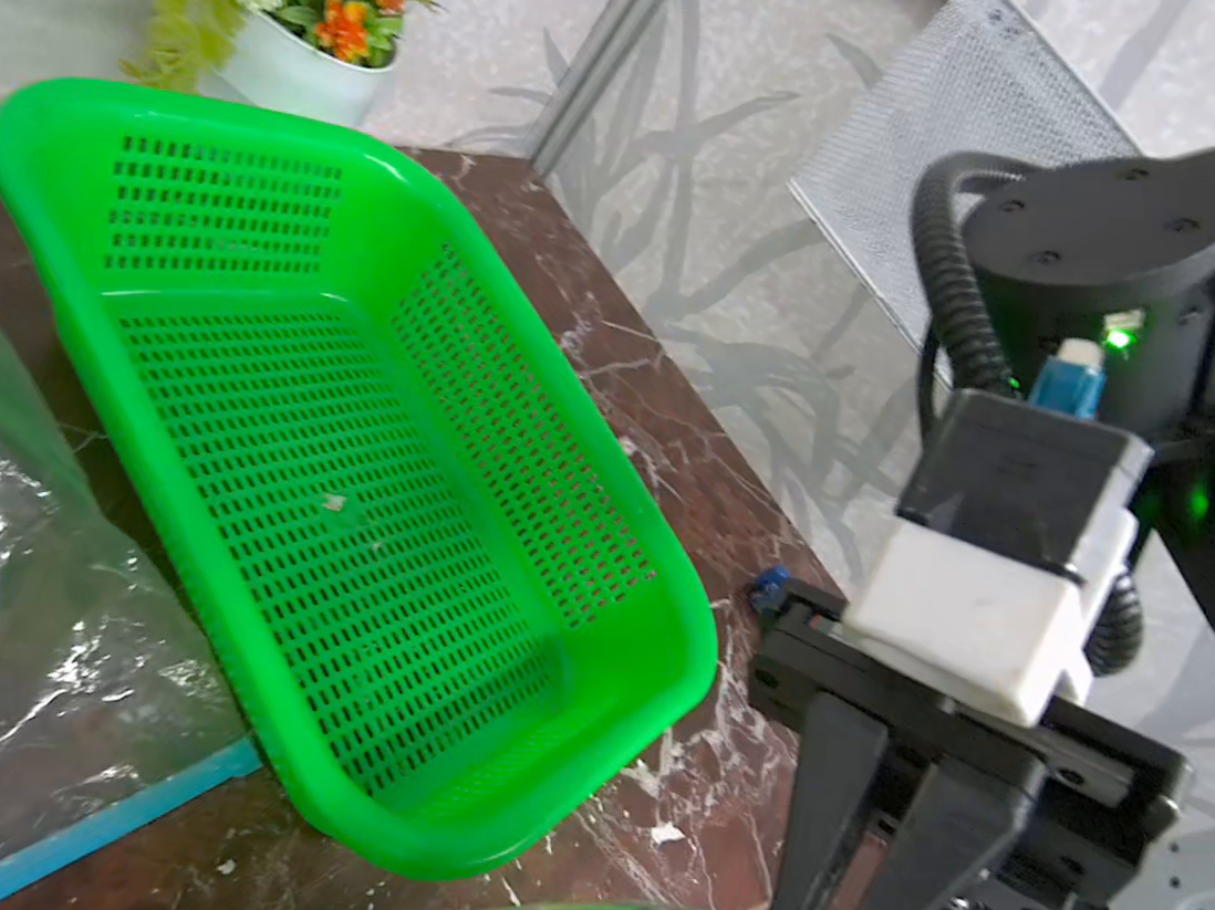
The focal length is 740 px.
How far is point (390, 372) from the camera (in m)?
0.509
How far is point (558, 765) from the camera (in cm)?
32.1
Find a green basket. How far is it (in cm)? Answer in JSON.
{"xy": [421, 545], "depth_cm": 45.1}
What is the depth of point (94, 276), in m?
0.394
